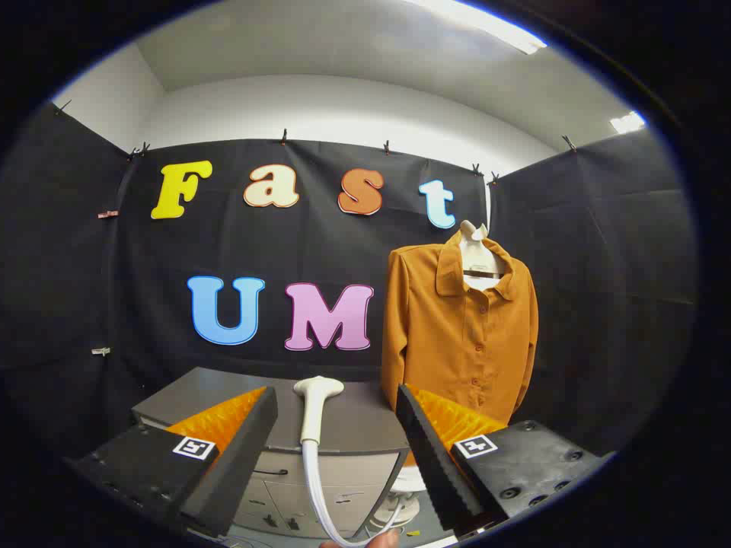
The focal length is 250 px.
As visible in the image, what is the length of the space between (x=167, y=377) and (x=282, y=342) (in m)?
0.602

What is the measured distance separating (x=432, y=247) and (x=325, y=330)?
25.17 inches

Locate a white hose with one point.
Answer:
[312,474]

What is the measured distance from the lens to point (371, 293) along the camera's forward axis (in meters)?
1.082

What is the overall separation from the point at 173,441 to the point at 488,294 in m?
0.609

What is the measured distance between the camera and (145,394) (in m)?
0.703

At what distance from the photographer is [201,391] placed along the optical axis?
1.453ft

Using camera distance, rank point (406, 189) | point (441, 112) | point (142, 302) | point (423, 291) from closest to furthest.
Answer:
point (423, 291), point (142, 302), point (406, 189), point (441, 112)

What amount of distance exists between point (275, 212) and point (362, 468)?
40.99 inches

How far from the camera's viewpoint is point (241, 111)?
37.70 inches

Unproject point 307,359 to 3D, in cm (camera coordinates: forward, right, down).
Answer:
(96.7, -23.8, 41.2)

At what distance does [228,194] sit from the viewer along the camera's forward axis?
3.003 ft

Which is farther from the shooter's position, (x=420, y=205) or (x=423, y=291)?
(x=420, y=205)

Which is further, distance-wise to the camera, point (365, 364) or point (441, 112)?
point (441, 112)

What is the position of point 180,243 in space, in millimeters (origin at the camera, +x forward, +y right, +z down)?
(838, -771, -158)

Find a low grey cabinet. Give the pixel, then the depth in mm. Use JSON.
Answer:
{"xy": [333, 426], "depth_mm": 398}

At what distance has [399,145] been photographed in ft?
3.943

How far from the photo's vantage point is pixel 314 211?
1.031m

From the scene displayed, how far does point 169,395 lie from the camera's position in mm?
375
